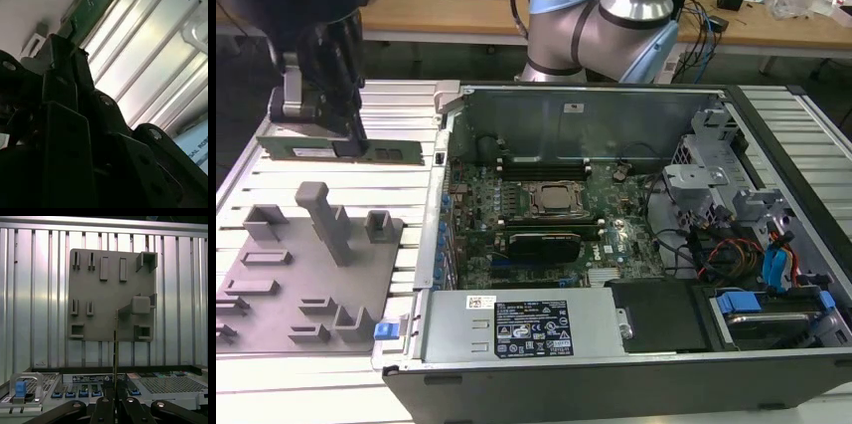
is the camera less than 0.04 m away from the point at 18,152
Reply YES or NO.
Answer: NO
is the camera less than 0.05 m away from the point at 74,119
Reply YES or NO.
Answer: NO
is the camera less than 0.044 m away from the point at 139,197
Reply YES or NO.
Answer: NO
